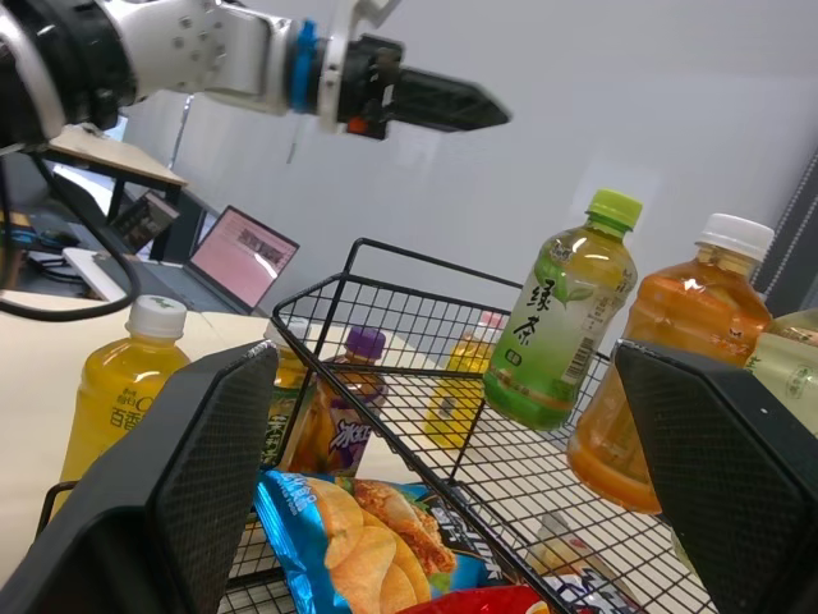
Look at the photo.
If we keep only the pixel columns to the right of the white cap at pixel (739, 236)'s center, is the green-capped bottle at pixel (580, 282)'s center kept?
No
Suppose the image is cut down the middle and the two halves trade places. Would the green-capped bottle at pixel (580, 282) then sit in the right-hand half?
No
